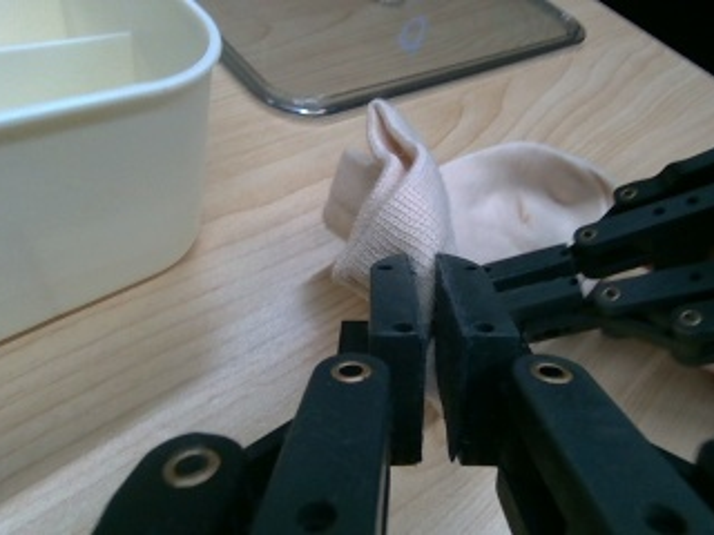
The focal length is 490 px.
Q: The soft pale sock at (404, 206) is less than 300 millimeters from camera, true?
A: Yep
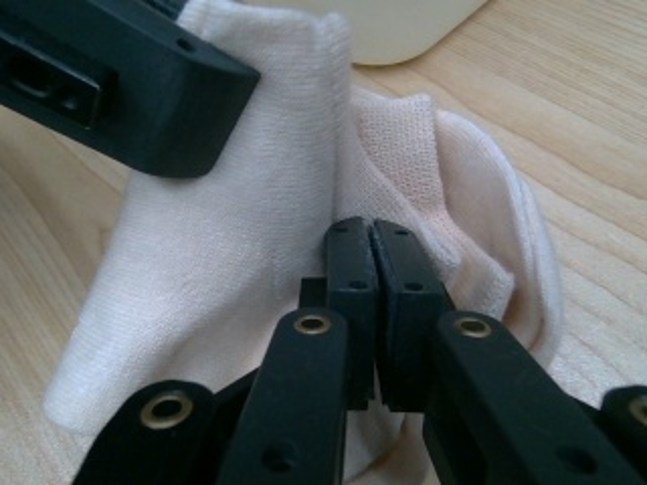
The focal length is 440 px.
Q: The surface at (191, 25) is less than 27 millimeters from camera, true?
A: Nope
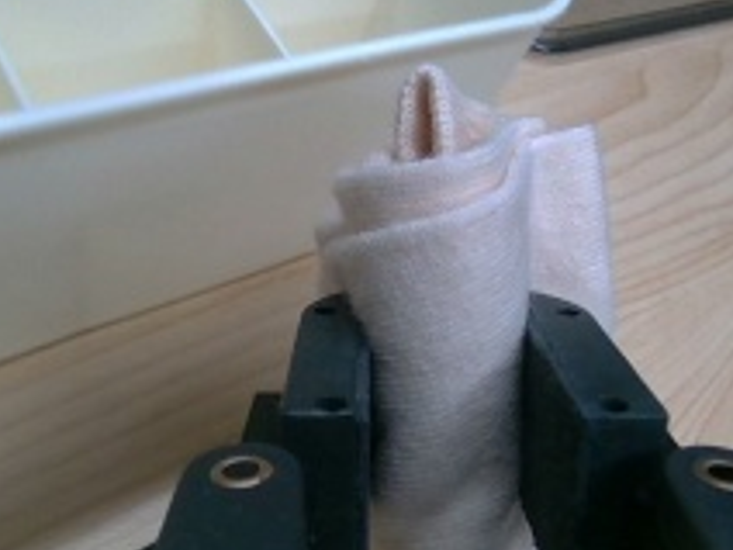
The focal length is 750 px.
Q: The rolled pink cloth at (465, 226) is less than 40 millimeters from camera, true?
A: Nope
